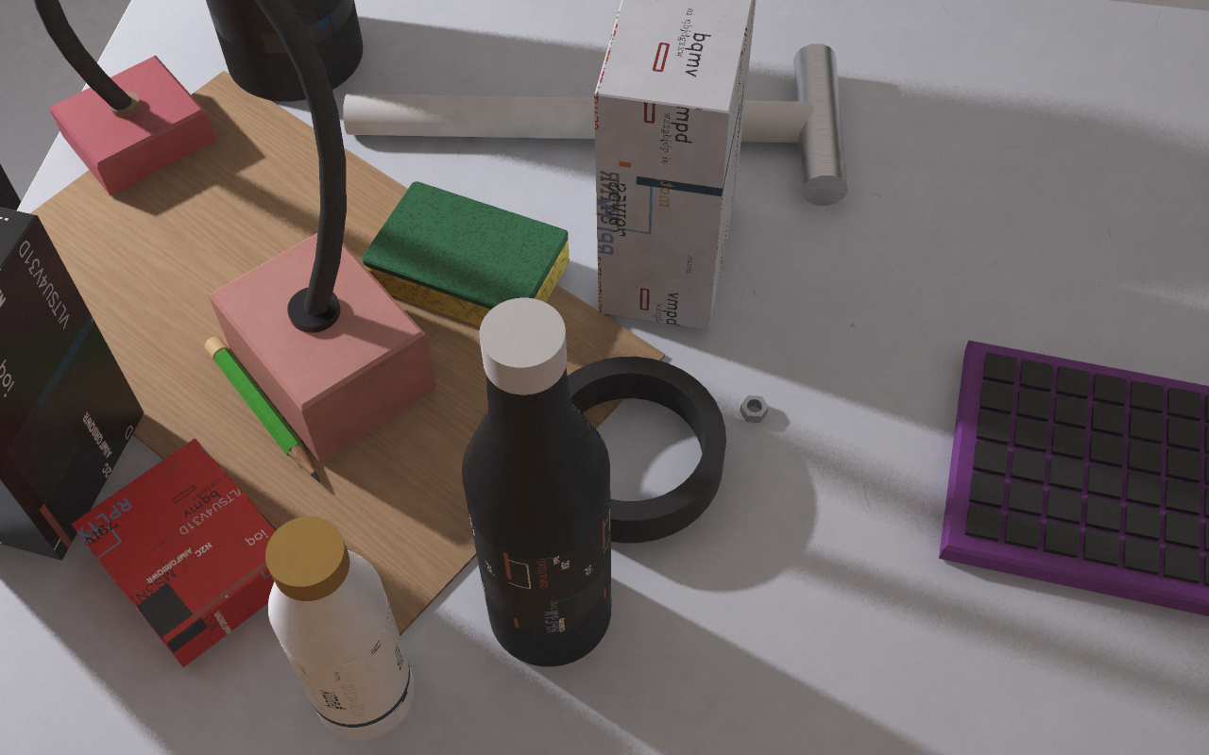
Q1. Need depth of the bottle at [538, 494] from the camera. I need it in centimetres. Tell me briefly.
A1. The camera is separated from the bottle at [538, 494] by 52.1cm.

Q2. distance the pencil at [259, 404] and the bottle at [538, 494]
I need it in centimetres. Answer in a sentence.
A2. In the real scene, the pencil at [259, 404] and the bottle at [538, 494] are separated by 25.3cm, point to point.

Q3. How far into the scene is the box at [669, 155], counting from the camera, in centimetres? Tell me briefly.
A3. The box at [669, 155] is at a depth of 64.5cm.

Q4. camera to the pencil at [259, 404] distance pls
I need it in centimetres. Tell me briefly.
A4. The camera is separated from the pencil at [259, 404] by 71.8cm.

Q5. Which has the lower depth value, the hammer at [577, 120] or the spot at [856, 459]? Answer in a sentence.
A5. Of the hammer at [577, 120] and the spot at [856, 459], nearest the camera position is the spot at [856, 459].

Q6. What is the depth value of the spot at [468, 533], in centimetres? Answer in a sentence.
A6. As far as I can tell, the spot at [468, 533] is 68.5cm from the camera.

